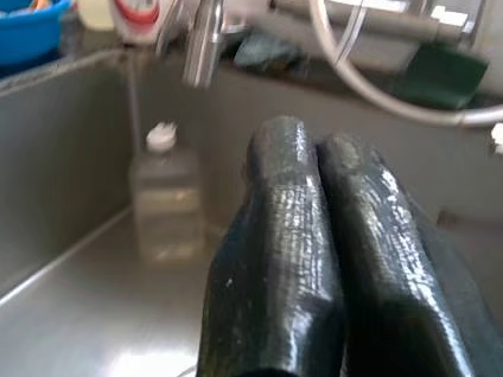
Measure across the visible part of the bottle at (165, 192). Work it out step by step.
Real size ~ 7.4 cm
Opposite edges: (133, 195), (199, 189)
Size in pixels = sqrt((199 - 133)**2 + (195 - 189)**2) = 66 px
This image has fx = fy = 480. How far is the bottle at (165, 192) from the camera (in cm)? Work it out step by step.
Distance = focal length * real size / size in pixels = 480 * 7.4 / 66 = 53.8 cm
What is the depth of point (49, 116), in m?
0.489
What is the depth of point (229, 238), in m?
0.066
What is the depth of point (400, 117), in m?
0.419
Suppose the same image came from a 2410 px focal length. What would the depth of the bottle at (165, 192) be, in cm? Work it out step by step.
Distance = focal length * real size / size in pixels = 2410 * 7.4 / 66 = 270.2 cm
